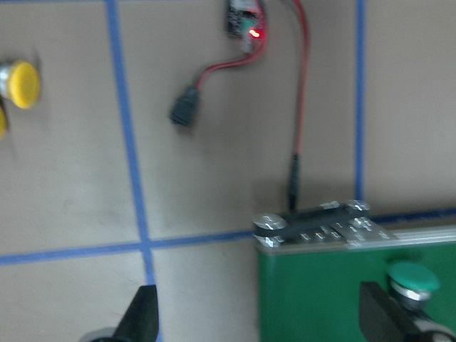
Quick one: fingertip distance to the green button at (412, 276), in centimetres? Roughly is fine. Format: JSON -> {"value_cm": 21}
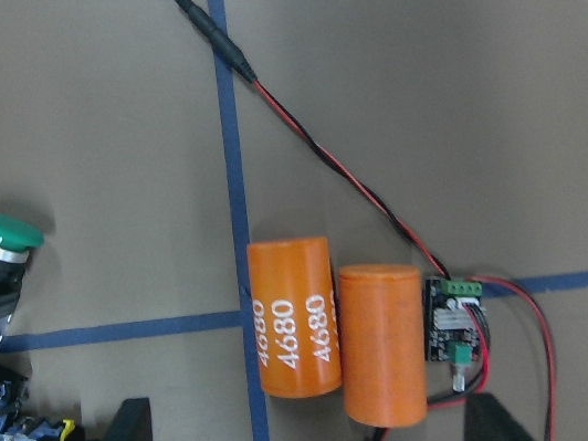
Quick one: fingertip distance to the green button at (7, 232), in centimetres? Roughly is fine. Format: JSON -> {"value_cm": 20}
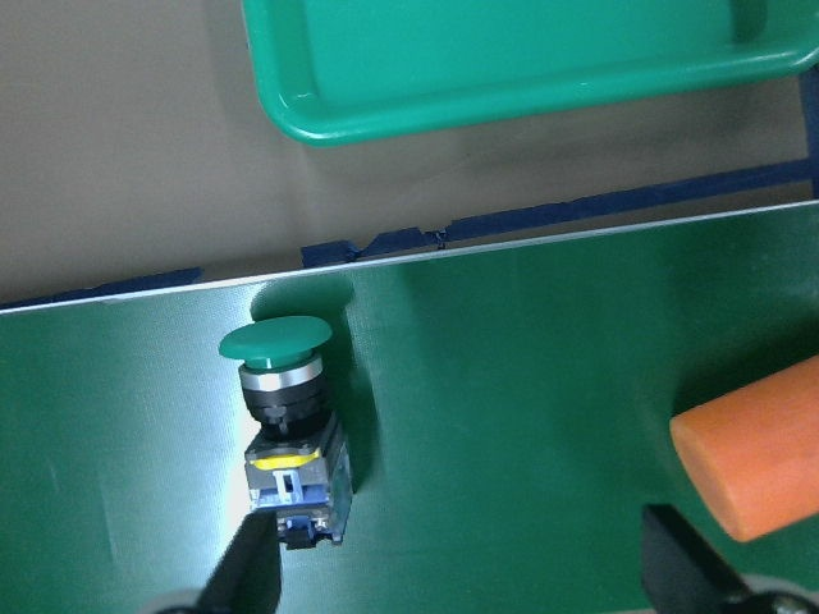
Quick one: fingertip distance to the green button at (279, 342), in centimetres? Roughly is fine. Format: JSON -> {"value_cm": 9}
